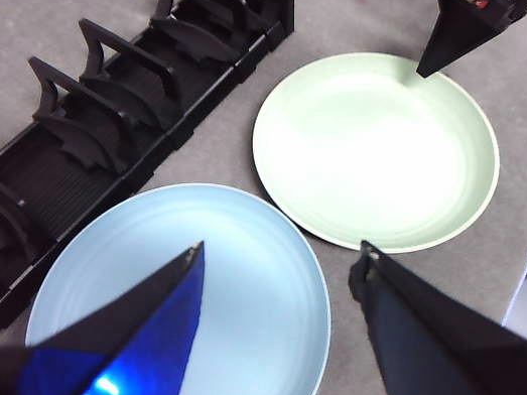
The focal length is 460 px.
> How far ahead along the tool axis is the green plate at (378, 153) from the TCP?
Approximately 0.26 metres.
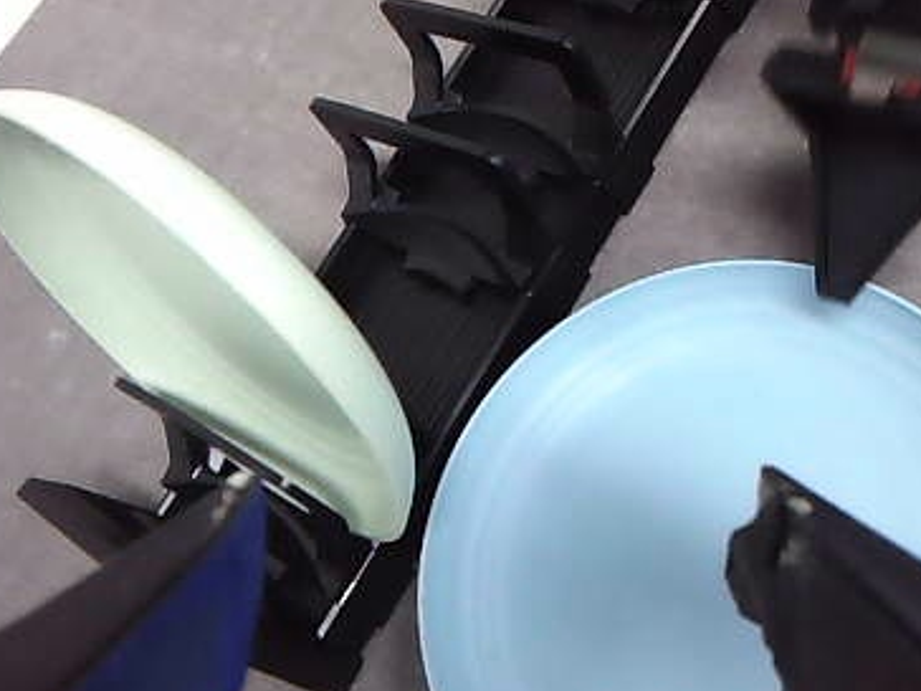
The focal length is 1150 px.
> How far ahead along the tool axis is the blue plate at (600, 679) from the TCP?
Approximately 0.19 metres.
